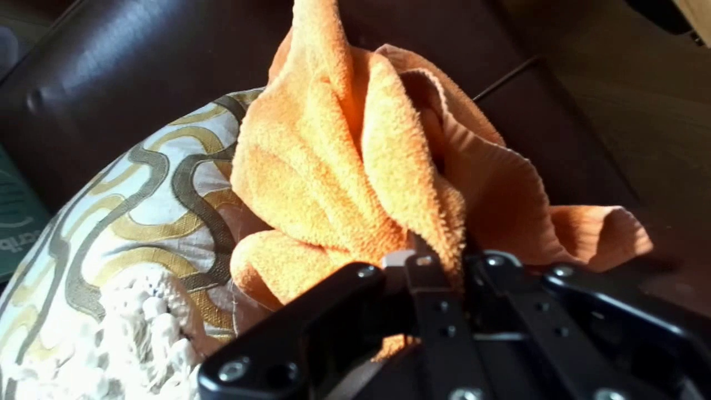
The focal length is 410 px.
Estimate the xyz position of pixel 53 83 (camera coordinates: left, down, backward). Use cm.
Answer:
(48.8, -19.1, -65.6)

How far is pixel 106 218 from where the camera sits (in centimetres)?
41.2

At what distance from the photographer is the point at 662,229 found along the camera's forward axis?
32.2 centimetres

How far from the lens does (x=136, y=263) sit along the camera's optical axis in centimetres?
36.2

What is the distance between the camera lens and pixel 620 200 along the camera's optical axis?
0.377 metres

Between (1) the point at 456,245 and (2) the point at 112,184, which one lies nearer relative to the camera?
(1) the point at 456,245

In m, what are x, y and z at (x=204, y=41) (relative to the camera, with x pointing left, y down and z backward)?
(0.221, -0.231, -0.588)

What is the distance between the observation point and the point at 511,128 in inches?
15.15

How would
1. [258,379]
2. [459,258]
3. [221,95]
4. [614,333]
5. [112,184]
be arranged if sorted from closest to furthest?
[258,379]
[614,333]
[459,258]
[112,184]
[221,95]

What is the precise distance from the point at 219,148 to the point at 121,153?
0.247 meters

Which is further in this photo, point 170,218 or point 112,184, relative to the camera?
point 112,184

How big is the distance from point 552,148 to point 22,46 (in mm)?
825

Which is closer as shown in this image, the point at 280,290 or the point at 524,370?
the point at 524,370

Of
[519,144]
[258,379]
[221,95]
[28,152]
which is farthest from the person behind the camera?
[28,152]

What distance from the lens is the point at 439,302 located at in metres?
0.099

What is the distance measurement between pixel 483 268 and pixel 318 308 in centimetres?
5.5

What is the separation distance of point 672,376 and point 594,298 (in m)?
0.023

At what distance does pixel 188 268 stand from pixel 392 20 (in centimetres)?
30.7

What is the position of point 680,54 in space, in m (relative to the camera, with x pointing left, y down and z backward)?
(-0.753, -0.344, -0.951)

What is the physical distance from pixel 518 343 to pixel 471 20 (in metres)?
0.359

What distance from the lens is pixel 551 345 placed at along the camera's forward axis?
0.278 feet

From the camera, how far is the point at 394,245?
15.4cm

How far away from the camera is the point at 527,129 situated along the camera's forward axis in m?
0.383
